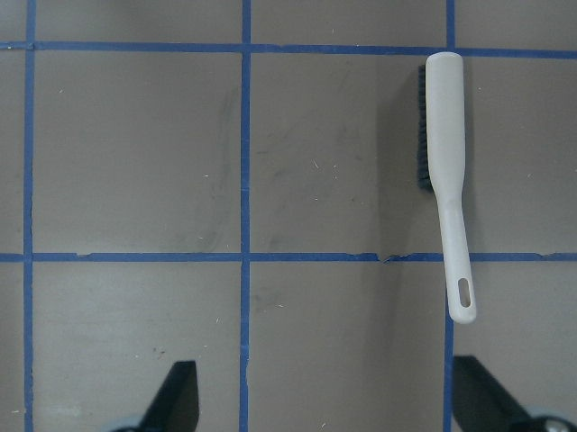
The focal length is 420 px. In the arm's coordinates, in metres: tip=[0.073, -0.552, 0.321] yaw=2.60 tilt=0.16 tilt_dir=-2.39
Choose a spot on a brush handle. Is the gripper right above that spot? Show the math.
Brush handle: pixel (444, 69)
Where the gripper would land: (291, 281)
Offset right in the picture ~ 0.156 m
Offset up in the picture ~ 0.219 m
Picture right, in the arm's axes = (cos(yaw), sin(yaw)) = (cos(2.60), sin(2.60)) = (-0.857, 0.516)
Picture up, in the arm's axes = (-sin(yaw), cos(yaw)) = (-0.516, -0.857)
Move = offset right * picture right + offset up * picture up = 0.156 * (-0.857, 0.516) + 0.219 * (-0.516, -0.857) = (-0.247, -0.107) m
Goal = tip + move = (0.073, -0.552) + (-0.247, -0.107) = (-0.174, -0.659) m
Length of the move = sqrt((-0.247)**2 + (-0.107)**2) = 0.269 m
Lined up (within 0.02 m)? 0.269 >= 0.02, so no
